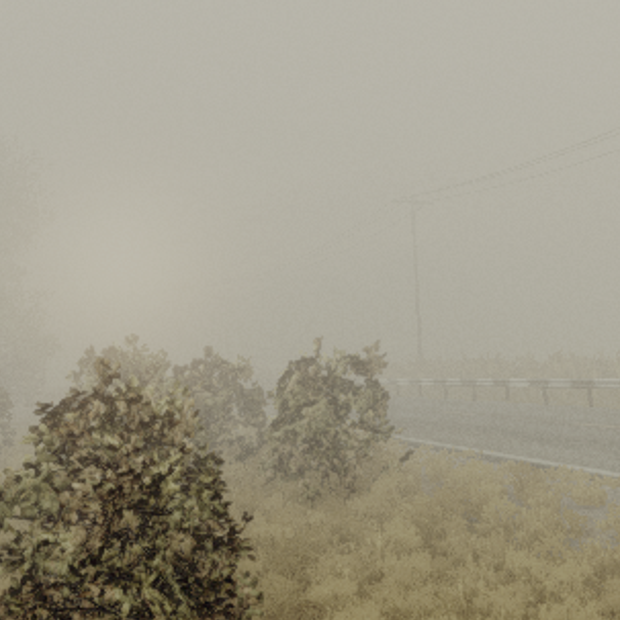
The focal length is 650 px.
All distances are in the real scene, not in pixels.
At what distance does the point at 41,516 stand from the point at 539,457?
1087 centimetres

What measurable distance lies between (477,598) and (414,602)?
632 mm

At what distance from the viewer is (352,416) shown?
2506cm

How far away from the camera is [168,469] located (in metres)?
6.21

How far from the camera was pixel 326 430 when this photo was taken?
1315 centimetres

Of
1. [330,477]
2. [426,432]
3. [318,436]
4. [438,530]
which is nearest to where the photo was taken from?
[438,530]

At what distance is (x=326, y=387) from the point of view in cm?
1311

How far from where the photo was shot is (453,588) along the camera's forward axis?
7.61m

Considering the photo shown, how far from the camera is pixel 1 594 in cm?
591

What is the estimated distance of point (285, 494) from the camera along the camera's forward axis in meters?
12.6

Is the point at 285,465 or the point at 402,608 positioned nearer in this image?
the point at 402,608

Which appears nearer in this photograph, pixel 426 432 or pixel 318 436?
pixel 318 436

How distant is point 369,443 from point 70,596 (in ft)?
25.2

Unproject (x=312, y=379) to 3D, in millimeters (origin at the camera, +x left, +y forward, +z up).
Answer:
(23, 12749, -1319)

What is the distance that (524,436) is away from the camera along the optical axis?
16888 millimetres

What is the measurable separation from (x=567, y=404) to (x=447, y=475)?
511 inches

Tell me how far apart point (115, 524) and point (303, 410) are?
22.9 feet

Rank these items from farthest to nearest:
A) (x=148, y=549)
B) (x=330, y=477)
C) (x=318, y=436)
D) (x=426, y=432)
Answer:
(x=426, y=432)
(x=330, y=477)
(x=318, y=436)
(x=148, y=549)

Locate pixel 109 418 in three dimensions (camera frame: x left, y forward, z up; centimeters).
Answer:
(224, 714, -119)

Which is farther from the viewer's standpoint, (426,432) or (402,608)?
(426,432)

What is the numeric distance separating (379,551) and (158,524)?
4163 mm

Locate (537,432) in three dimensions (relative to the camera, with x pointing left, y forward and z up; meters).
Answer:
(-5.61, 17.22, -3.04)
